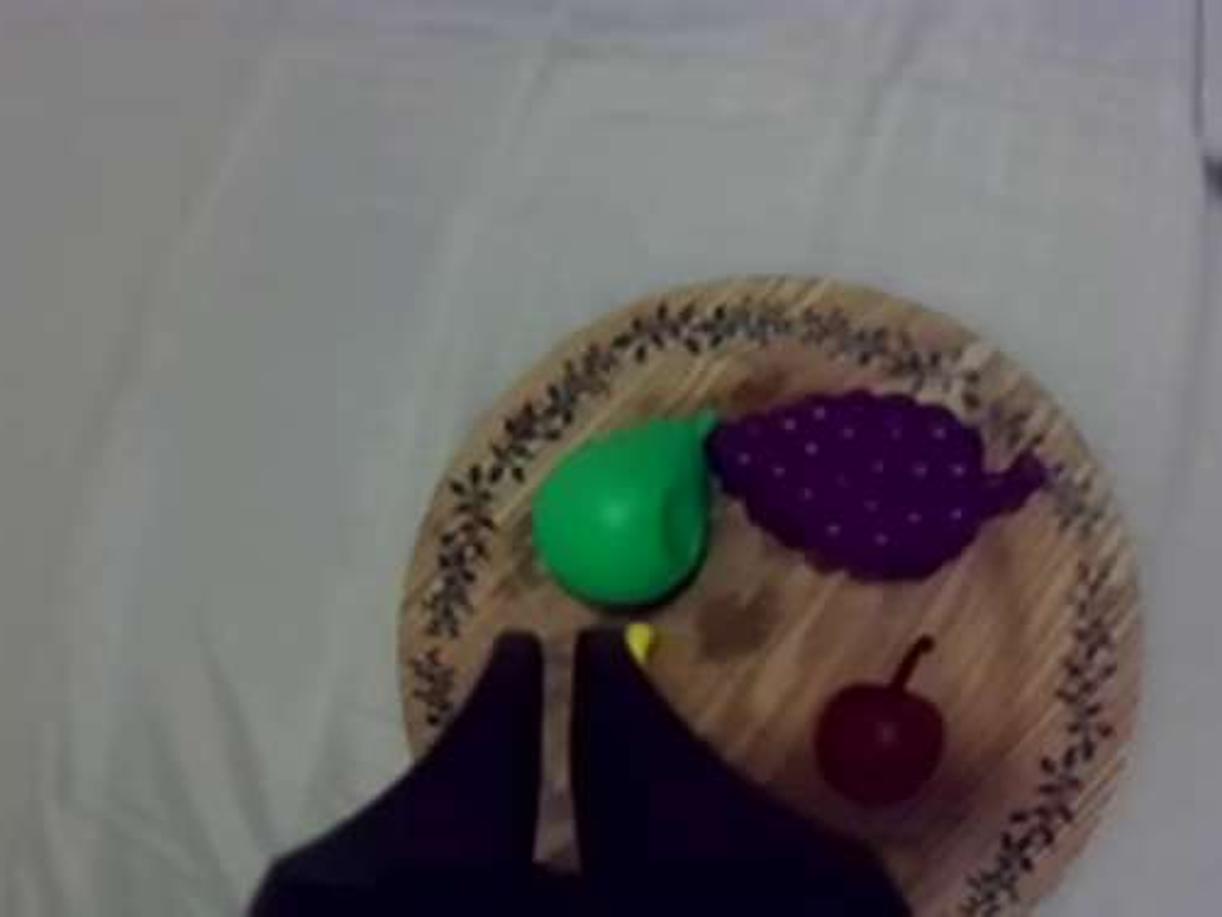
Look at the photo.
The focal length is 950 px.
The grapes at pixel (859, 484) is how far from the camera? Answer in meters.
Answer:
0.340 m.
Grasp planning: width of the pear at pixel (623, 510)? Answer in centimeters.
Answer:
7.1 cm.
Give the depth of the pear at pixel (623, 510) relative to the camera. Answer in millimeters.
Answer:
363 mm.
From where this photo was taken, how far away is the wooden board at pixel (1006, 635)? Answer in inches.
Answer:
13.7 in.
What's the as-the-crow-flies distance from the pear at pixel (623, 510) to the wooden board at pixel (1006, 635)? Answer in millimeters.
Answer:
169 mm.
